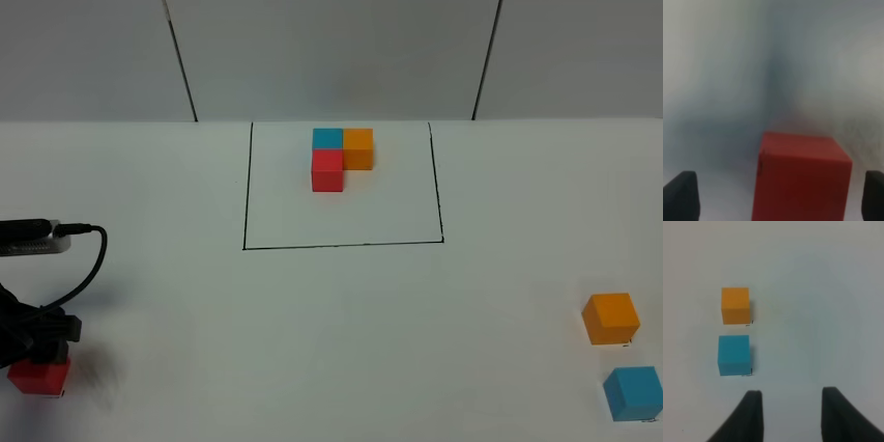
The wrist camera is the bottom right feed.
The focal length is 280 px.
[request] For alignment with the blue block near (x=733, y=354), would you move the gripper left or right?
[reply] Left.
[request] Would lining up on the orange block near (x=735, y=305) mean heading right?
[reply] No.
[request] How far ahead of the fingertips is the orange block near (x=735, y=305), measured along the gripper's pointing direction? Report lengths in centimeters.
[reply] 28.4 cm.
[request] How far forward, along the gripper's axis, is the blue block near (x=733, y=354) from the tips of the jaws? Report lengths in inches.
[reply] 8.6 in.
